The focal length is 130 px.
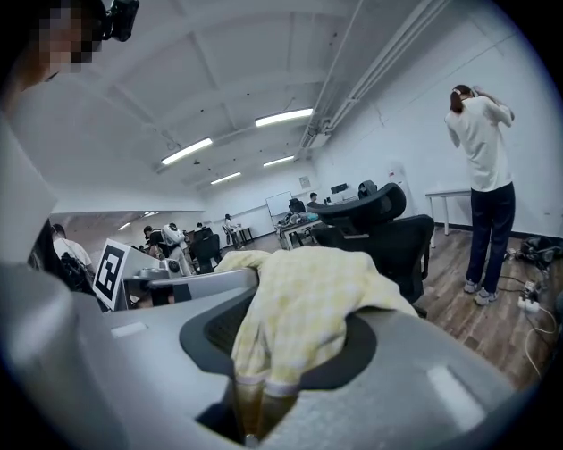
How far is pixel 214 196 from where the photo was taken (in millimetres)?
5119

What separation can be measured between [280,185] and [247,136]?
237.5cm

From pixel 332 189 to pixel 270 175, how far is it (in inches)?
99.63

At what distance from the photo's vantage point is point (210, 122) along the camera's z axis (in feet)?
8.044

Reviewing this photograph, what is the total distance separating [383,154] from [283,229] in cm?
259.1

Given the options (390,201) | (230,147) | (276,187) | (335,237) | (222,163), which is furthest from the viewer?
(276,187)

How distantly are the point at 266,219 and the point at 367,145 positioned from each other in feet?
13.603

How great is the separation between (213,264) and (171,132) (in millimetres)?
3082

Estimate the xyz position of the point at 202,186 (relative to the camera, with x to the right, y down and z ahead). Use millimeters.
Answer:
(-3226, -1574, 4894)

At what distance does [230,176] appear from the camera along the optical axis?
471.3 cm

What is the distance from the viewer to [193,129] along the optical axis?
7.959 feet

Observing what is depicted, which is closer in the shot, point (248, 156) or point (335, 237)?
point (335, 237)

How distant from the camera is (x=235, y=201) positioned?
518.8cm

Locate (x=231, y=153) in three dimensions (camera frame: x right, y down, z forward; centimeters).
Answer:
(-165.6, -240.0, 400.7)

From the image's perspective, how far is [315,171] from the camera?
17.431 ft

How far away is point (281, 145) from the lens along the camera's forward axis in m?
4.453

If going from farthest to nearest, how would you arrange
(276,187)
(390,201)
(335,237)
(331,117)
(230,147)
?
(276,187), (230,147), (331,117), (335,237), (390,201)

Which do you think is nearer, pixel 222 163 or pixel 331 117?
pixel 331 117

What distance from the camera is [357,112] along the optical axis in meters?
2.290

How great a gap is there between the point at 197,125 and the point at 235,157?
2.027 meters

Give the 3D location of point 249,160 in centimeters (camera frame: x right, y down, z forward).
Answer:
(-120.1, -245.4, 471.2)

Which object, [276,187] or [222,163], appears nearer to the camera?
[222,163]

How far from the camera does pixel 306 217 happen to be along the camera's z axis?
220.4 cm
